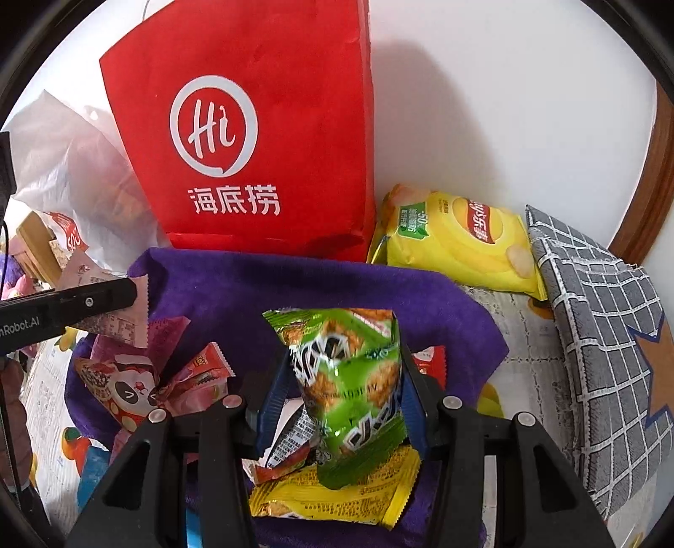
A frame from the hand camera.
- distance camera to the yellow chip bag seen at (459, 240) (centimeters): 21.6
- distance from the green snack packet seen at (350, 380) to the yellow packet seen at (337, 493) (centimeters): 6.6
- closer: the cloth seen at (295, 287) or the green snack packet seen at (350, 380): green snack packet
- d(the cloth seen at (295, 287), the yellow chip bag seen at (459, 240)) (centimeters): 15.4
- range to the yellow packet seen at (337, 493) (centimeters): 9.3
